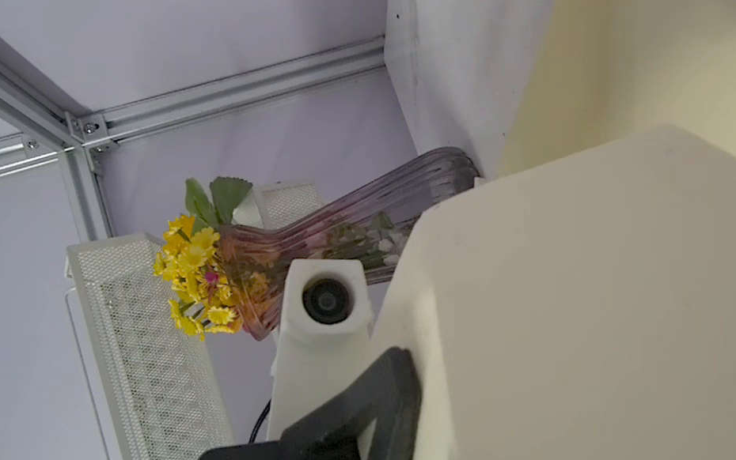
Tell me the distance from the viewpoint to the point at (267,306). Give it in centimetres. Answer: 44.2
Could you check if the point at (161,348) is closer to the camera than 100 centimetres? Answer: yes
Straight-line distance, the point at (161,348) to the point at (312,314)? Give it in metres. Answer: 0.427
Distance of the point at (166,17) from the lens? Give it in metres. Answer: 0.560
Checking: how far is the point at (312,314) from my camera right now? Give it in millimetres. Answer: 225
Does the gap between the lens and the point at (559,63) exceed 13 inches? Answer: no
